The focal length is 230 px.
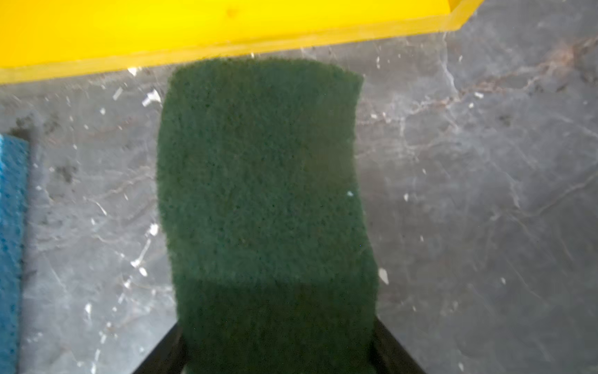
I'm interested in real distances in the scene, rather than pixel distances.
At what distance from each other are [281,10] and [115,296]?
0.553 ft

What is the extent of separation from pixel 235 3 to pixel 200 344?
6.11 inches

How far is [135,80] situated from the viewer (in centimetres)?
13.3

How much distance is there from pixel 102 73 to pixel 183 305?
0.145 metres

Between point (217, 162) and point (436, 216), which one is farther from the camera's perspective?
point (436, 216)

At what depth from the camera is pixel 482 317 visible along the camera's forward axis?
0.381 ft

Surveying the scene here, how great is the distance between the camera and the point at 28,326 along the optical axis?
0.111 metres

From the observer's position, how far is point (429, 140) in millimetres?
129

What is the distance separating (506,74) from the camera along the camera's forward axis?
136 mm

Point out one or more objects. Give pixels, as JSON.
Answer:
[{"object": "dark green sponge", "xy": [263, 188]}]

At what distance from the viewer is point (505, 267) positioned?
0.394 ft

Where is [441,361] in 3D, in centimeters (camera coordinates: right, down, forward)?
(6.3, 7.3, 11.3)

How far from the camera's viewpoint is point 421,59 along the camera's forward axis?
0.137 m

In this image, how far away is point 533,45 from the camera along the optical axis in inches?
5.46

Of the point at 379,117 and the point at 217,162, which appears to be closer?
the point at 217,162

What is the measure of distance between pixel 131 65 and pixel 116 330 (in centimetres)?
13.8

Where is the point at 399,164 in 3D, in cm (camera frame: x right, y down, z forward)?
(5.2, -1.1, 12.7)
